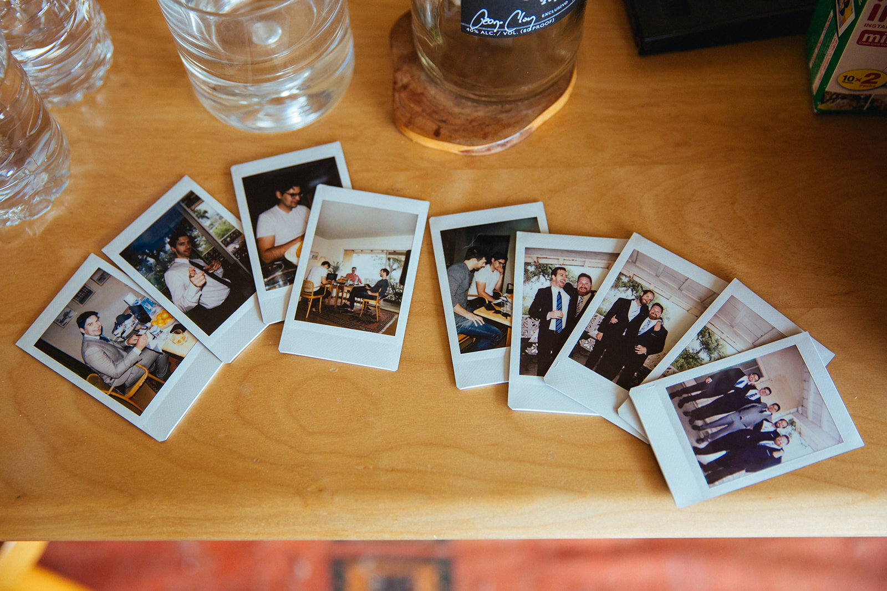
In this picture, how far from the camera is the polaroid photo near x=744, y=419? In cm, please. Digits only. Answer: 32.8
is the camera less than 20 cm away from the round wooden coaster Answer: no
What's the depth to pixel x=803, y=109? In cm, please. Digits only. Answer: 38.5
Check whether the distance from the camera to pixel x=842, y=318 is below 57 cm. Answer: yes
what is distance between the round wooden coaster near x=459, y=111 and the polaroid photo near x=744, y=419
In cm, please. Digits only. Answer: 20.4
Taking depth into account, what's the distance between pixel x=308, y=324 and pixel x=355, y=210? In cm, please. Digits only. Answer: 6.3
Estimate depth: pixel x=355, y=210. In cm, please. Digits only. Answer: 37.2
